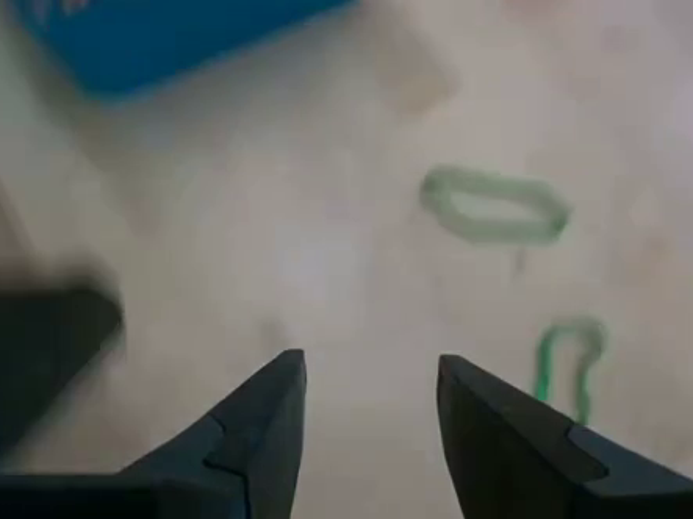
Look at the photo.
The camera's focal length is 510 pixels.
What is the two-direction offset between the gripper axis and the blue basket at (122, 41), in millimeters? Aligning the claw with the blue basket at (122, 41) in gripper coordinates takes 100 mm left and 78 mm up.
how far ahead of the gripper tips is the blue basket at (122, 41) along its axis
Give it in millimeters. It's 145 mm.
